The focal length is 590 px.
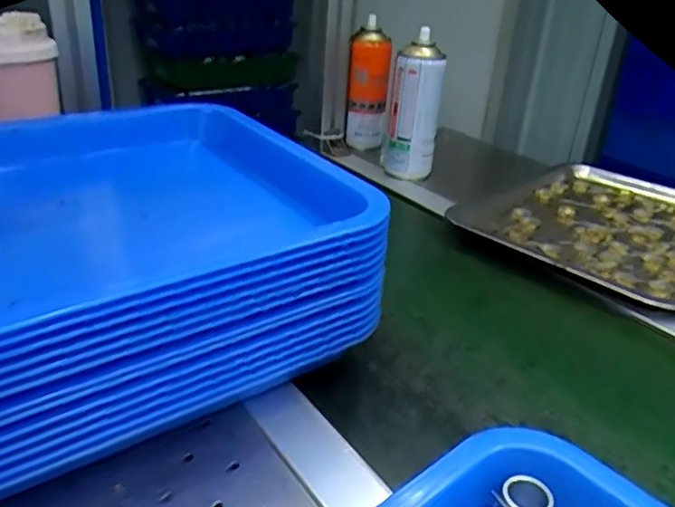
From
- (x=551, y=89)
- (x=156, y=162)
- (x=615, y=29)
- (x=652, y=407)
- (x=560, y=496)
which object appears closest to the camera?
(x=560, y=496)

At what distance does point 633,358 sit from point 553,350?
0.210ft

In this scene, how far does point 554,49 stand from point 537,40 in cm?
7.1

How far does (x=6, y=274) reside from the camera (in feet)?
1.966

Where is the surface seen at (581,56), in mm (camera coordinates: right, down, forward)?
(746, -602, 1807)

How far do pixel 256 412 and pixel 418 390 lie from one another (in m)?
0.115

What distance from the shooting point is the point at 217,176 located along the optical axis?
631 millimetres

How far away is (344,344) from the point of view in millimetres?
388

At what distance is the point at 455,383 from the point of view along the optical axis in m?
0.429

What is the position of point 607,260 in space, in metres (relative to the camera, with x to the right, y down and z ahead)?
(0.266, 0.007, 0.582)

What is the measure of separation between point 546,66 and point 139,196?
1657 mm

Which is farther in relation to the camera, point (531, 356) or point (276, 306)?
point (531, 356)

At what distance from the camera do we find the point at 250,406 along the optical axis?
379mm

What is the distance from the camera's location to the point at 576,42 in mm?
1815

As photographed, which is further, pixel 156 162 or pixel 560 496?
pixel 156 162

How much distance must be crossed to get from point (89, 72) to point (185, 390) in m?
0.391

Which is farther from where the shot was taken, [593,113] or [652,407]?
[593,113]

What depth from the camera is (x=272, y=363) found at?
357 millimetres

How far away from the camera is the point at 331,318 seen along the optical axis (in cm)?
37.0

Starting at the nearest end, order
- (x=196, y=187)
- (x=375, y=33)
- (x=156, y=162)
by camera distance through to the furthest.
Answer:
(x=156, y=162), (x=196, y=187), (x=375, y=33)

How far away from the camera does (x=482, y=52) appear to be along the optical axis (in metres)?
1.722

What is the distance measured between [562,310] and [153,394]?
35.2 cm

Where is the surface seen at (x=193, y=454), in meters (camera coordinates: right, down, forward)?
(-0.084, 0.117, 0.345)
